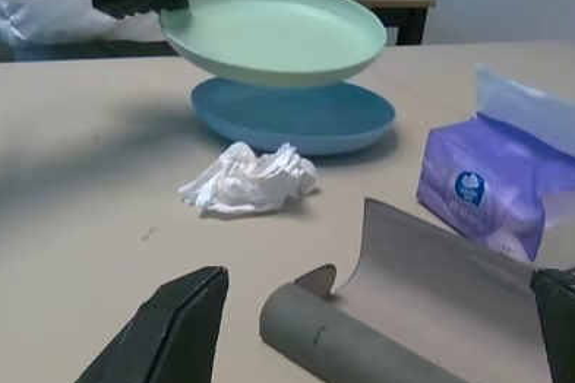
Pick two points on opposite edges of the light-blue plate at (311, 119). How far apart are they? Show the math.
True span ≈ 17.5 cm
Edges: (196, 115), (394, 122)
Span in pixels = √((394 − 196)² + (122 − 115)²) = 198 px
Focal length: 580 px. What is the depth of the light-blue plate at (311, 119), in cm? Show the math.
Depth = focal length × true span ÷ span in pixels = 580 × 17.5 ÷ 198 = 51.3 cm
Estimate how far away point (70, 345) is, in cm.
26.1
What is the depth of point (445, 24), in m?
2.059
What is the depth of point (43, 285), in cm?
29.5
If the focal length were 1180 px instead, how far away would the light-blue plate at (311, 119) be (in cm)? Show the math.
Depth = focal length × true span ÷ span in pixels = 1180 × 17.5 ÷ 198 = 104.3 cm
